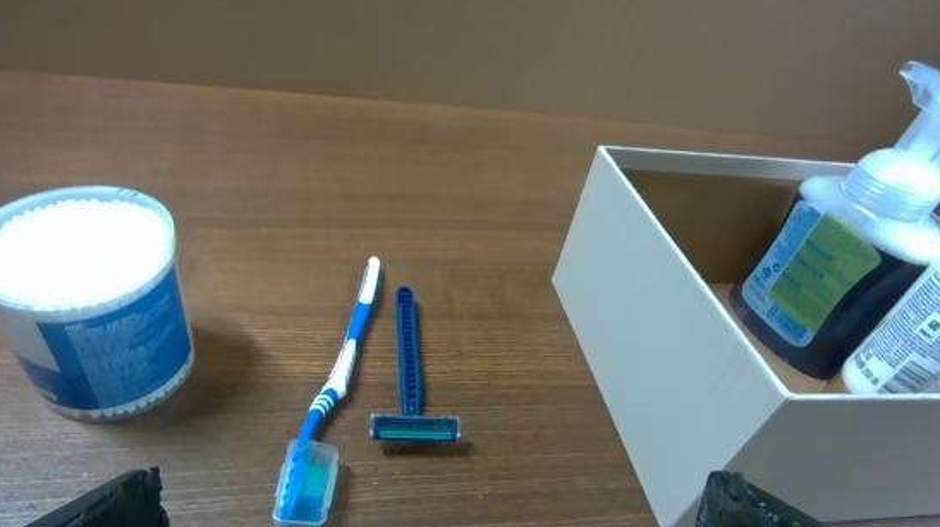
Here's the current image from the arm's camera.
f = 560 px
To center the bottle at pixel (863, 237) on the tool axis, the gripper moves 23.2 centimeters to the right and 2.8 centimeters down.
